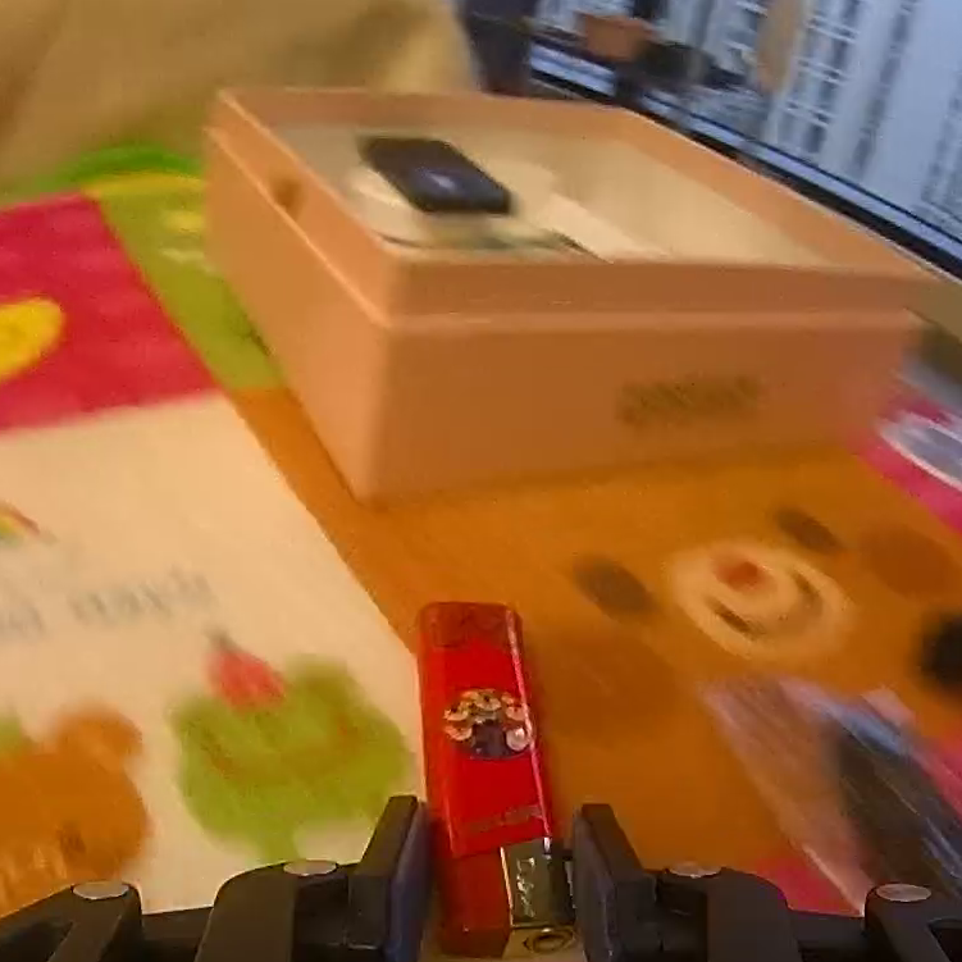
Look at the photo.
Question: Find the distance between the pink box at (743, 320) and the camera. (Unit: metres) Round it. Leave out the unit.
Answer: 0.26

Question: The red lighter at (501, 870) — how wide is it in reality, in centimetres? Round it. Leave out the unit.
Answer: 2

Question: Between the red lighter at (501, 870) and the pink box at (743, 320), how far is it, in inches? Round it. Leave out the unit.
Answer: 7

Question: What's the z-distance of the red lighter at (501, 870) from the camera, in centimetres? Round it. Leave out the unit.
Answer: 14

